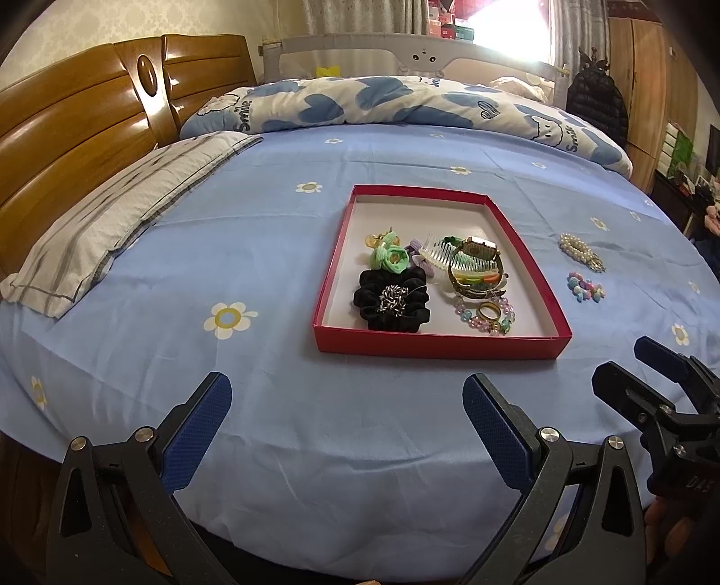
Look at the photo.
From the camera, the striped pillow at (122, 221) is more distant than the red tray at (443, 350) by 16.1 cm.
The depth of the blue-and-white quilt at (405, 106) is 76.2 cm.
From the red tray at (443, 350) to the striped pillow at (122, 221) it is 51.7 cm.
